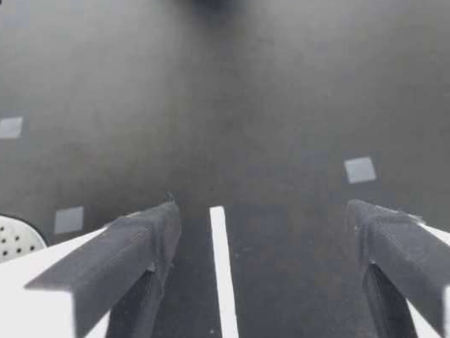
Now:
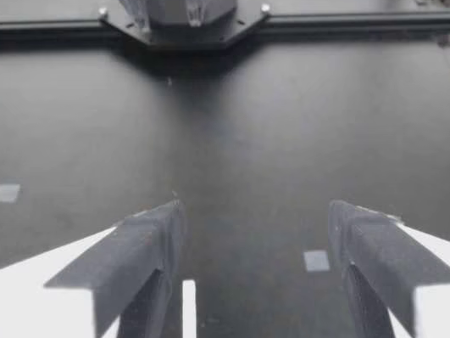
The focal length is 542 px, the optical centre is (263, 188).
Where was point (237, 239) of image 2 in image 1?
[267, 154]
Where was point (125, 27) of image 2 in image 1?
out of view
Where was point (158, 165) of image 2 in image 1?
[169, 77]
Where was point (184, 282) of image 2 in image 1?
[211, 210]
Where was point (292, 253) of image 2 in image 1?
[331, 164]
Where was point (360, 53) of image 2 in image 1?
out of view
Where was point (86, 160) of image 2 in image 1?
[90, 82]
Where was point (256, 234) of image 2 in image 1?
[288, 147]
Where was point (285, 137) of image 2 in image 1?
[312, 27]
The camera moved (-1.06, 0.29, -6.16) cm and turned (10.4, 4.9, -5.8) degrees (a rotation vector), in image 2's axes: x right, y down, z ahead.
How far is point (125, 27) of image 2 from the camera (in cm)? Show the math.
Same point in image 1: out of view, so can't triangulate
Estimated depth ≈ 59.3 cm
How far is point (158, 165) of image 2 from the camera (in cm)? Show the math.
Same point in image 1: (169, 77)
Lens distortion: small
Corrected for the turn = (169, 77) rotated by (-10.4, -4.9, 5.8) degrees = (130, 165)
Parallax in x = 130 - 158 = -28 px
Pixels from centre = 130 - 263 = -133 px
Depth = (focal length × move right - pixels from centre × move ahead) / parallax = (542 × (-1.06) - (-133) × (-6.16)) / (-28) = (-574.52 - 819.28) / (-28) = -1393.8 / (-28) = 49.8 cm
